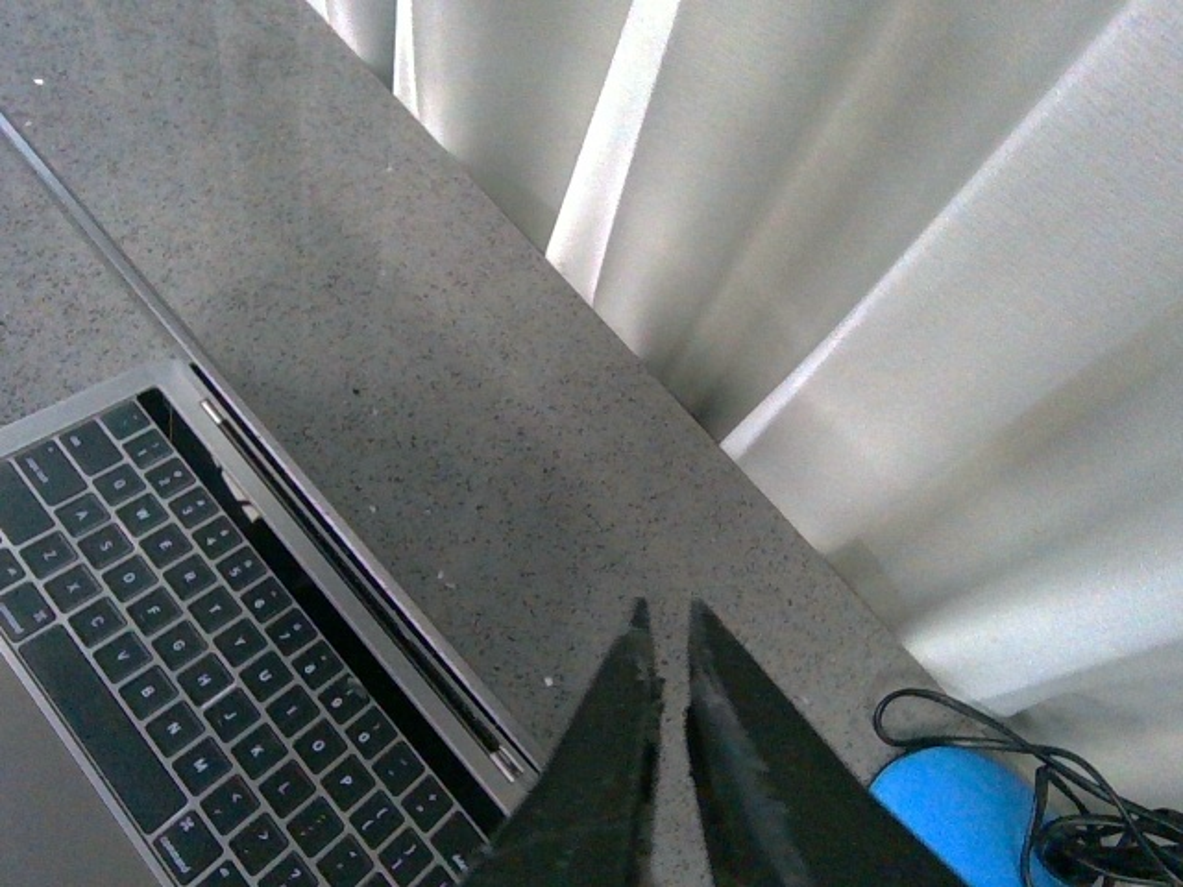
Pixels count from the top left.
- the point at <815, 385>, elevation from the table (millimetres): 97
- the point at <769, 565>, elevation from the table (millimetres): 0
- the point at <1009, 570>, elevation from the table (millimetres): 77
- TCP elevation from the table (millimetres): 266
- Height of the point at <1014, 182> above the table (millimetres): 236
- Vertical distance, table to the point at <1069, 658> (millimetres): 94
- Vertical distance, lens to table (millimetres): 358
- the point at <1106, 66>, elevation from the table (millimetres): 278
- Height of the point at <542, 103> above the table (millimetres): 78
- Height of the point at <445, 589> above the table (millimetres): 0
